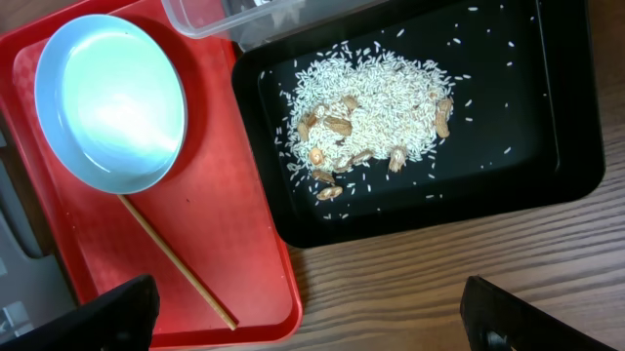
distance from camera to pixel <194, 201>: 35.8cm
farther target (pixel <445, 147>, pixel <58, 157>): pixel <58, 157>
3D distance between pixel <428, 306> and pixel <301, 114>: 23.9cm
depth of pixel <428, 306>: 33.1cm
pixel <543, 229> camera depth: 29.2cm
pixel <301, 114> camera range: 31.0cm
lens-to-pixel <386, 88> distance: 28.9cm
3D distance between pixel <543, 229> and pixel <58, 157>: 51.2cm
